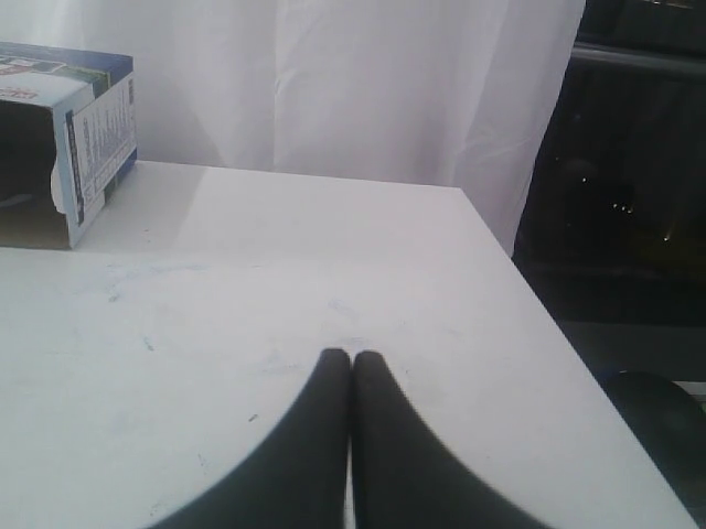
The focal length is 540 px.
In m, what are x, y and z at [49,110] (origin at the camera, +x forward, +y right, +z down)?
(0.436, -0.240, -0.104)

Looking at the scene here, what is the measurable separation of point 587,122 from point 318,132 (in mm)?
1312

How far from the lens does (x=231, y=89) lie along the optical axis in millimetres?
749

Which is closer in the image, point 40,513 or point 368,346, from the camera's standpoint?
point 40,513

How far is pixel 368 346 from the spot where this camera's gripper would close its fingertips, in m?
0.320

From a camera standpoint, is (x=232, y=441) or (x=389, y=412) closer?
(x=389, y=412)

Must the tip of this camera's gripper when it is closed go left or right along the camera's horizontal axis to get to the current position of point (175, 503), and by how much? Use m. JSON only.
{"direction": "left", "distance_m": 0.095}

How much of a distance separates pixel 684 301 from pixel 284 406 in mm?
1761

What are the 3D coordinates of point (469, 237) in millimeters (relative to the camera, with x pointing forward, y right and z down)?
(631, 136, -5)

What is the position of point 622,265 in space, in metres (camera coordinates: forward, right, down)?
(1.900, 0.938, 0.080)

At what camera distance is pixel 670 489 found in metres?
0.348

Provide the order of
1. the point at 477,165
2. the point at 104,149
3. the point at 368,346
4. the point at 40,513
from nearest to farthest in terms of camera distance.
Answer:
the point at 40,513 < the point at 368,346 < the point at 104,149 < the point at 477,165

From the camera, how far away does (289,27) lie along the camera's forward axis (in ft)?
2.360

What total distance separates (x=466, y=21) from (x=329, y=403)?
0.740 meters

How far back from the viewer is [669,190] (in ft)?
6.166

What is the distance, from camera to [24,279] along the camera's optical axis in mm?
453

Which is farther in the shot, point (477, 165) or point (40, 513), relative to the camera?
point (477, 165)

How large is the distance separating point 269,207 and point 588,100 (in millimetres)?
1467

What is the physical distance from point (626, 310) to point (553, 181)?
0.506 m

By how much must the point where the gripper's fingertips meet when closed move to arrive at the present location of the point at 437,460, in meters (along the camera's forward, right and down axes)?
(-0.045, 0.012, -0.002)

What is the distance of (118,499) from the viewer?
11.64 inches

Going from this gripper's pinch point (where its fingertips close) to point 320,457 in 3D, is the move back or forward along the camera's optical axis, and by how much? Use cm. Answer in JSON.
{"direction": "back", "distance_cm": 4.5}

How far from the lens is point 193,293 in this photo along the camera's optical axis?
0.466 meters

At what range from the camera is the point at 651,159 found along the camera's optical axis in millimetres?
1845

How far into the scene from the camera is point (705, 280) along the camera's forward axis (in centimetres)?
185.9

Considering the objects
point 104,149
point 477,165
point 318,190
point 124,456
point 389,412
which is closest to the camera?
point 389,412

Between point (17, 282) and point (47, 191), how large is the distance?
0.261ft
